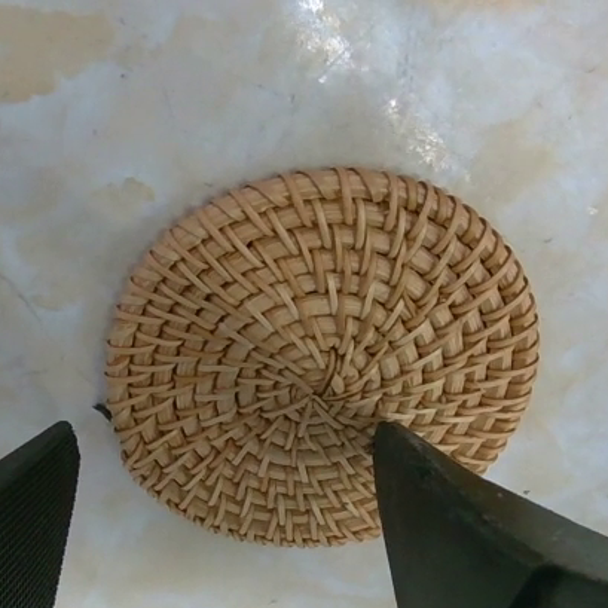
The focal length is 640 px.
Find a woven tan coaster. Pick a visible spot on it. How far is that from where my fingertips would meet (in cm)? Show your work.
Where the fingertips would meet: at (224, 440), depth ≈ 14.9 cm
Woven tan coaster: at (326, 315), depth ≈ 13.4 cm
Ahead = object depth - fingertip depth = 13.4 - 14.9 = -1.5 cm
Right of the fingertips ≈ 2.1 cm
Down from the fingertips ≈ -2.8 cm
Straight-line distance = √(ahead² + right² + down²) = √((-1.5)² + 2.1² + (-2.8)²) = 3.8 cm
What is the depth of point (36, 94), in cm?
11.8
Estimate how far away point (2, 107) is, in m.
0.119
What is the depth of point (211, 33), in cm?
11.3
